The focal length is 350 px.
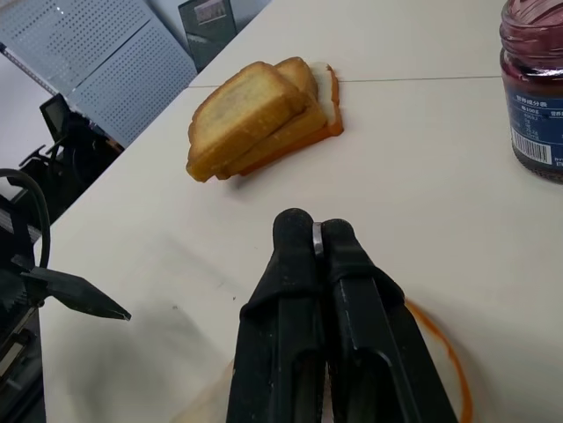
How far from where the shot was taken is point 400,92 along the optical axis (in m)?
0.280

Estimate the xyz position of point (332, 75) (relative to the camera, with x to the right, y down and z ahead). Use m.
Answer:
(0.057, -0.137, 0.344)

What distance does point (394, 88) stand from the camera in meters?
0.288

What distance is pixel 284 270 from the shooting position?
7.1 centimetres

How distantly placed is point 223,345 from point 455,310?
13.6 centimetres

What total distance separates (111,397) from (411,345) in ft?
0.841

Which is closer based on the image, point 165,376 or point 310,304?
point 310,304

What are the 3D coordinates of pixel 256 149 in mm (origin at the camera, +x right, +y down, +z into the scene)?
(-17, -55, 301)

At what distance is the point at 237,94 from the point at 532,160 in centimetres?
25.9

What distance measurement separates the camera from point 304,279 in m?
0.067

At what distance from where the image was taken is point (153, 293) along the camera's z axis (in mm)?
296

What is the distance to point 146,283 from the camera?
312mm

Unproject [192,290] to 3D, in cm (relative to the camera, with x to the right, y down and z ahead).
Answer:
(-6.5, 6.1, 27.0)

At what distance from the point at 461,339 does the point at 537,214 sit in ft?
0.236

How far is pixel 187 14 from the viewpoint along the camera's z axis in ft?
3.707

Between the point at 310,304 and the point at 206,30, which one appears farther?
the point at 206,30

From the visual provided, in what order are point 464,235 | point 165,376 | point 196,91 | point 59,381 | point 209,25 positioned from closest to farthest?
point 464,235
point 165,376
point 59,381
point 196,91
point 209,25

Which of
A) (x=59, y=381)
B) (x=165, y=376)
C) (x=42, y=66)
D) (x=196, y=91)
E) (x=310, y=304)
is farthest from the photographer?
(x=42, y=66)

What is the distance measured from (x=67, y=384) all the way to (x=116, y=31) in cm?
147.5

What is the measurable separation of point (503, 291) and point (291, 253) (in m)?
0.122

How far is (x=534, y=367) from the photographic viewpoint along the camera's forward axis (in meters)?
0.127

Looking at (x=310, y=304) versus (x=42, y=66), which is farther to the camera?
(x=42, y=66)

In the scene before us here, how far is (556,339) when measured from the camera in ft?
0.423
